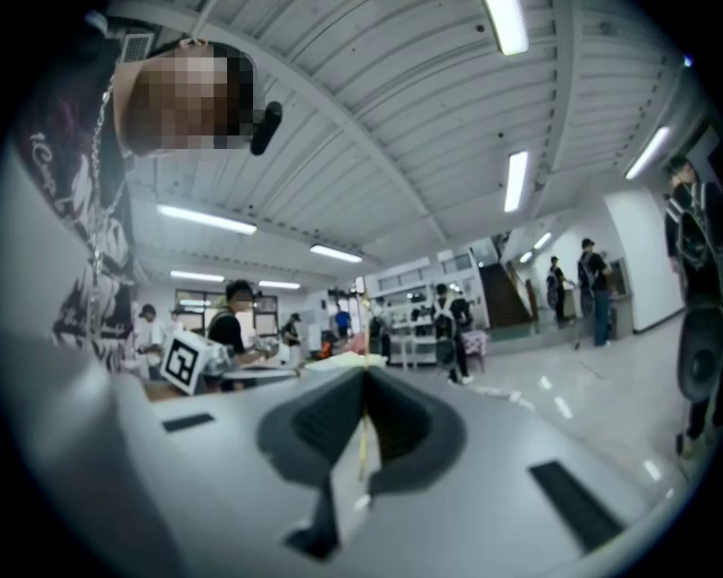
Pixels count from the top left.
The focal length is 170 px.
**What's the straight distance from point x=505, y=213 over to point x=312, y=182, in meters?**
3.722

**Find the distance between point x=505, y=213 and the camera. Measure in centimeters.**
282.2

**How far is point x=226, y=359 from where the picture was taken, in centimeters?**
21.0

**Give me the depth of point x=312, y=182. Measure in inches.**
71.3

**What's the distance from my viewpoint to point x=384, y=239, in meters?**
3.664

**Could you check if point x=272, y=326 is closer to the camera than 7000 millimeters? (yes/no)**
yes

